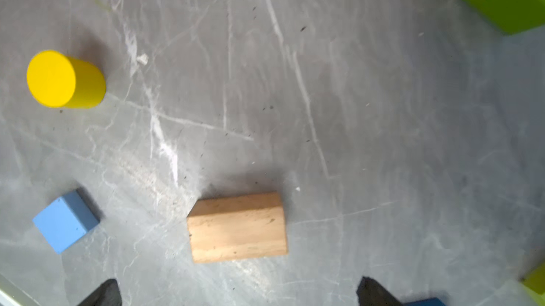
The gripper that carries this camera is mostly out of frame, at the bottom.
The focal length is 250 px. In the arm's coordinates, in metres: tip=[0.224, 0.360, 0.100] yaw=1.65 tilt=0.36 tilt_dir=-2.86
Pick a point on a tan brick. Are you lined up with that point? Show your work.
Tan brick: at (237, 228)
Where the gripper would land: (243, 228)
Error right in the image ≈ -0.005 m
Error up in the image ≈ 0.000 m
Image right, in the arm's axes = (cos(yaw), sin(yaw)) = (cos(1.65), sin(1.65)) = (-0.079, 0.997)
Image up, in the arm's axes = (-sin(yaw), cos(yaw)) = (-0.997, -0.079)
Move = error right × image right + error up × image up = -0.005 × (-0.079, 0.997) + 0.000 × (-0.997, -0.079) = (0.000, -0.005) m
Target = tip + move = (0.224, 0.360) + (0.000, -0.005) = (0.224, 0.355) m
Length of the move = √(0.000² + (-0.005)²) = 0.005 m
Lined up (within 0.02 m)? 0.005 < 0.02, so yes
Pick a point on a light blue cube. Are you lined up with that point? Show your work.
Light blue cube: at (65, 221)
Where the gripper would land: (243, 228)
Error right in the image ≈ -0.125 m
Error up in the image ≈ -0.004 m
Image right, in the arm's axes = (cos(yaw), sin(yaw)) = (cos(1.65), sin(1.65)) = (-0.079, 0.997)
Image up, in the arm's axes = (-sin(yaw), cos(yaw)) = (-0.997, -0.079)
Move = error right × image right + error up × image up = -0.125 × (-0.079, 0.997) + (-0.004) × (-0.997, -0.079) = (0.014, -0.124) m
Target = tip + move = (0.224, 0.360) + (0.014, -0.124) = (0.238, 0.236) m
Length of the move = √(0.014² + (-0.124)²) = 0.125 m
Lined up (within 0.02 m)? 0.125 ≥ 0.02, so no
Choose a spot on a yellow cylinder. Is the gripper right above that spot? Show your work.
Yellow cylinder: at (63, 78)
Where the gripper would land: (243, 228)
Error right in the image ≈ -0.106 m
Error up in the image ≈ 0.084 m
Image right, in the arm's axes = (cos(yaw), sin(yaw)) = (cos(1.65), sin(1.65)) = (-0.079, 0.997)
Image up, in the arm's axes = (-sin(yaw), cos(yaw)) = (-0.997, -0.079)
Move = error right × image right + error up × image up = -0.106 × (-0.079, 0.997) + 0.084 × (-0.997, -0.079) = (-0.075, -0.112) m
Target = tip + move = (0.224, 0.360) + (-0.075, -0.112) = (0.149, 0.248) m
Length of the move = √((-0.075)² + (-0.112)²) = 0.135 m
Lined up (within 0.02 m)? 0.135 ≥ 0.02, so no
